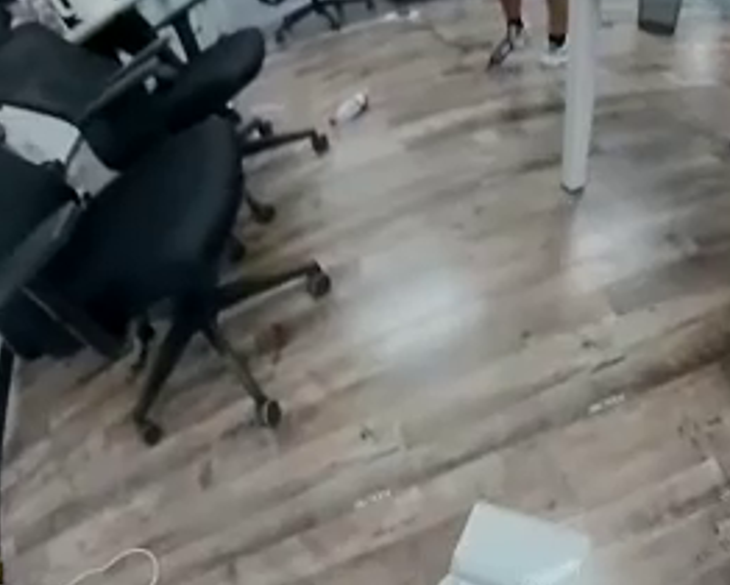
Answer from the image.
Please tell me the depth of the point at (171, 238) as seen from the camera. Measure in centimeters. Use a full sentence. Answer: The z-distance from the camera to the point at (171, 238) is 78.8 cm.
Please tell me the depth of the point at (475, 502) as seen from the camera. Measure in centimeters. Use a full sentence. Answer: The z-distance from the camera to the point at (475, 502) is 73.7 cm.
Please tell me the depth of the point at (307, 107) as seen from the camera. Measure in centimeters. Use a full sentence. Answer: The z-distance from the camera to the point at (307, 107) is 201.3 cm.
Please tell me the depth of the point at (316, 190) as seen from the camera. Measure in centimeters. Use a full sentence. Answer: The z-distance from the camera to the point at (316, 190) is 155.3 cm.
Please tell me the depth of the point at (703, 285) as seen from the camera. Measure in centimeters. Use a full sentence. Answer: The z-distance from the camera to the point at (703, 285) is 89.3 cm.
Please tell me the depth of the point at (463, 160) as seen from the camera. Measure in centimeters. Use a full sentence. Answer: The z-distance from the camera to the point at (463, 160) is 143.1 cm.
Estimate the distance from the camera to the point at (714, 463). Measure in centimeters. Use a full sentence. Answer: The point at (714, 463) has a depth from the camera of 61.9 cm.
